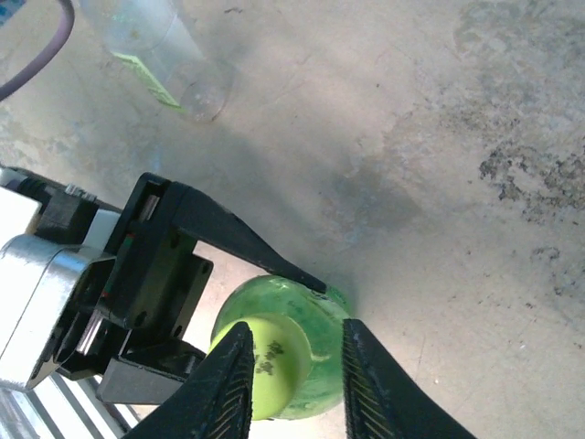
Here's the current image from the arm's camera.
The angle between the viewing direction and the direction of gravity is 16 degrees.
